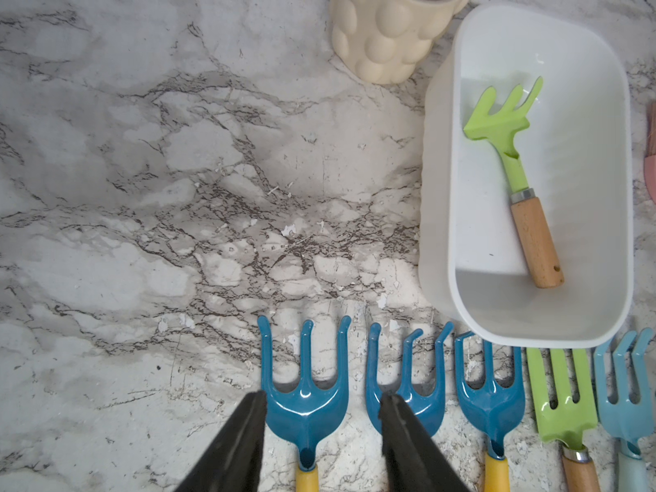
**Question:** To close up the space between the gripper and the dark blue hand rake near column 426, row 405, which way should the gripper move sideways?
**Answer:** right

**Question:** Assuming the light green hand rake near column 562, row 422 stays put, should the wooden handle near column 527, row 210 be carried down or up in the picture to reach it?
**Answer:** down

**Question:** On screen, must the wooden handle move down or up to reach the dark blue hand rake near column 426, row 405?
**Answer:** down

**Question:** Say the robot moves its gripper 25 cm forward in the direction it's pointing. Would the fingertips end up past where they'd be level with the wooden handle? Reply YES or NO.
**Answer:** YES

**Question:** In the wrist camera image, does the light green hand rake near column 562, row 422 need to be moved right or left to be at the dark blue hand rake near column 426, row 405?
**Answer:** left

